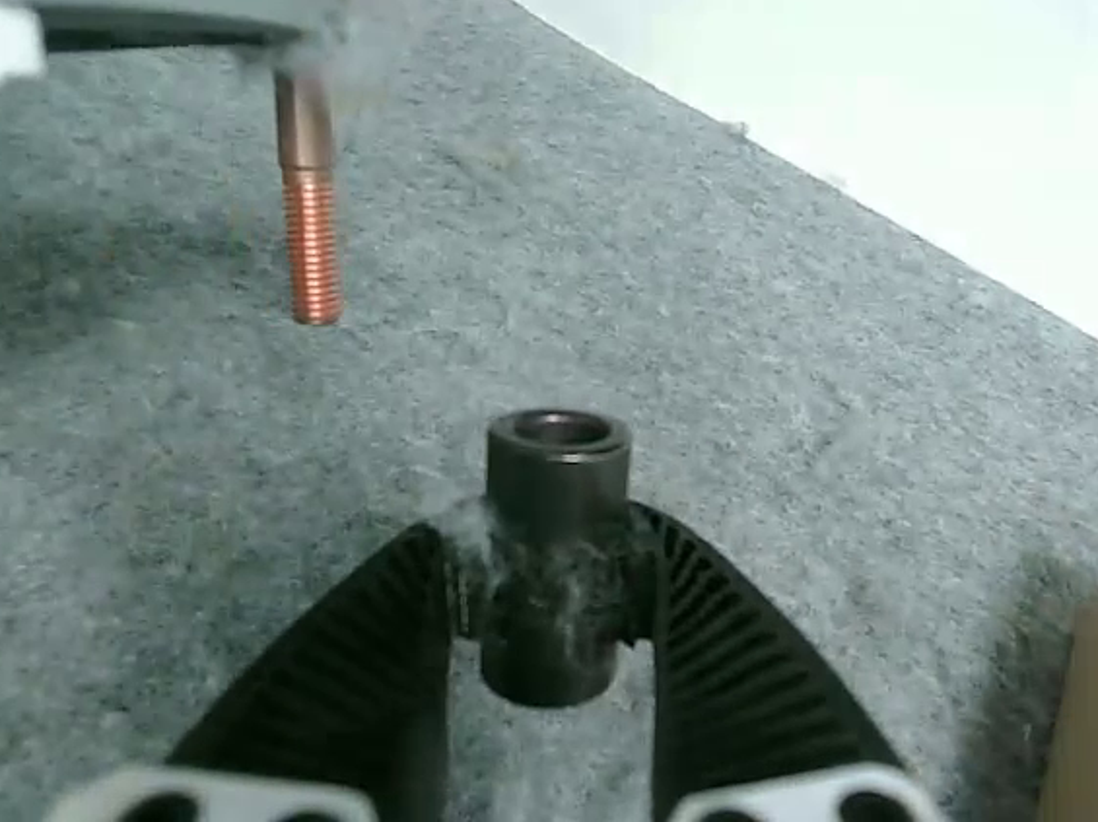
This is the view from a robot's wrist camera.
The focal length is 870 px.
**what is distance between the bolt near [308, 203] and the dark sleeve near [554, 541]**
It comes to 89 millimetres.

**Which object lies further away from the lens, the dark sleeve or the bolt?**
The bolt is further away.

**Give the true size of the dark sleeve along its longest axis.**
I'd guess 38 millimetres.

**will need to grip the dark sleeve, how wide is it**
About 26 millimetres across.

